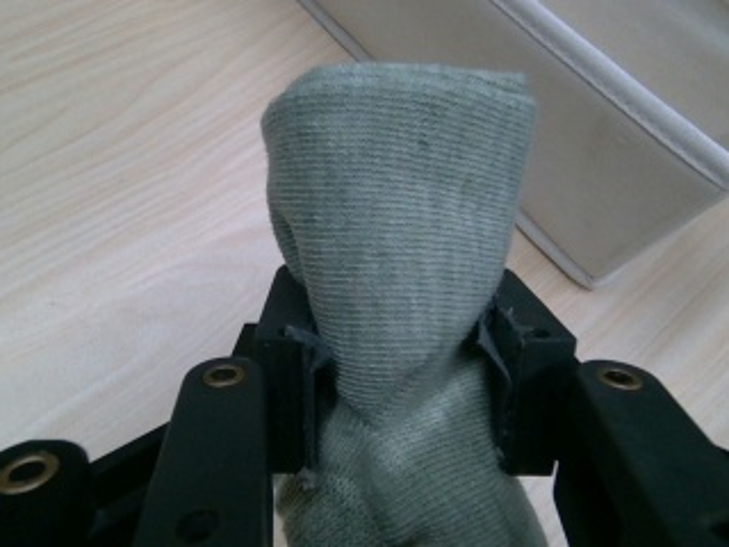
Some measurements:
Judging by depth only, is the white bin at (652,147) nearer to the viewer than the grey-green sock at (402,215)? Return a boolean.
False
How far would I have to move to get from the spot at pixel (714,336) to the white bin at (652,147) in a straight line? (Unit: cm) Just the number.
14
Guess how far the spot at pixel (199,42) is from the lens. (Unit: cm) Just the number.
30
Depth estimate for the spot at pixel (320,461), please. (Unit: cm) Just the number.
8
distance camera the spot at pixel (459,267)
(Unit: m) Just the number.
0.08
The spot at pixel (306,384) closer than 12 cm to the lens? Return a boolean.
True
